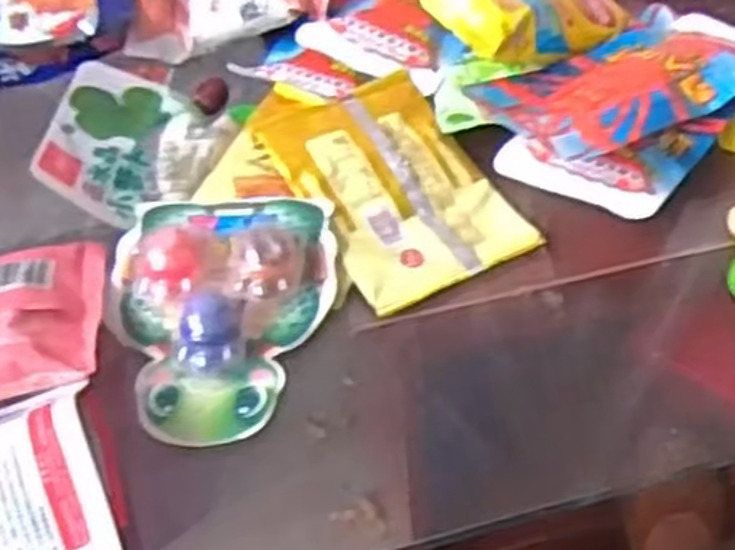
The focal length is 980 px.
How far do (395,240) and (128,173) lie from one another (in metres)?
0.153

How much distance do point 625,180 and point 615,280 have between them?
60 millimetres

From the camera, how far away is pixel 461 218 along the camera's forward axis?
0.551 meters

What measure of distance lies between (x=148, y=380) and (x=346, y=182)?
0.156 meters

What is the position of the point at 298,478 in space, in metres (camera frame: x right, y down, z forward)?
(-0.069, 0.206, 0.990)

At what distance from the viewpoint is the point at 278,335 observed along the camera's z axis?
1.628ft

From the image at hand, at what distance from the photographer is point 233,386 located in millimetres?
478

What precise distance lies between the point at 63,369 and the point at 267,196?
5.98 inches

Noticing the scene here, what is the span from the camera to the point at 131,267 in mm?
517

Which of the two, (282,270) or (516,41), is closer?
(282,270)

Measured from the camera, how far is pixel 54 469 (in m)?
0.408

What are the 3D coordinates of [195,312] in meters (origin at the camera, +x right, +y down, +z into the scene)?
(-0.082, 0.019, 0.484)

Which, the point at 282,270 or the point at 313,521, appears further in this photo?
the point at 313,521

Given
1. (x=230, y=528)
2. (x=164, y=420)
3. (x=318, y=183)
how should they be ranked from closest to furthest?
(x=164, y=420), (x=318, y=183), (x=230, y=528)

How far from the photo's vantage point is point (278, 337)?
49.6cm

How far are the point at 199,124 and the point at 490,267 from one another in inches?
7.71

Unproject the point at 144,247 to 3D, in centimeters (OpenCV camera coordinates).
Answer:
(-11.4, -1.4, 52.1)

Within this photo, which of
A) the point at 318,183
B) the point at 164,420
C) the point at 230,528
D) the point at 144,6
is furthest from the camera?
the point at 230,528

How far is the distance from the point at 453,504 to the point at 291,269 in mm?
303

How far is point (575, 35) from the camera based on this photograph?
0.600m

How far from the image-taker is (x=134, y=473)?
884 millimetres

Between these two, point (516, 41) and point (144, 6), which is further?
point (144, 6)

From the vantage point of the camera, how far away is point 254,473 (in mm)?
968
